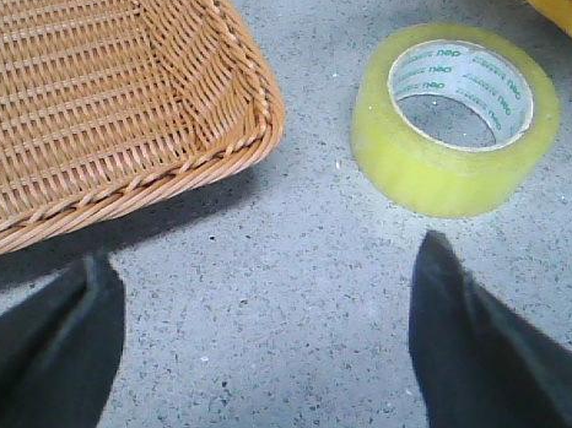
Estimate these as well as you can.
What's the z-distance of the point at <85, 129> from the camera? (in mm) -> 346 mm
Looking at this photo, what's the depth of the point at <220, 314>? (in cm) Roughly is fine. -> 31 cm
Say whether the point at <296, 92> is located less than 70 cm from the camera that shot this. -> yes
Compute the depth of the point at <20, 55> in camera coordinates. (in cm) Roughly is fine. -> 37 cm
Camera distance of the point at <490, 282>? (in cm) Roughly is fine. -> 33 cm
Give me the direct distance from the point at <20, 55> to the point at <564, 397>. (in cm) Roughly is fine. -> 38 cm
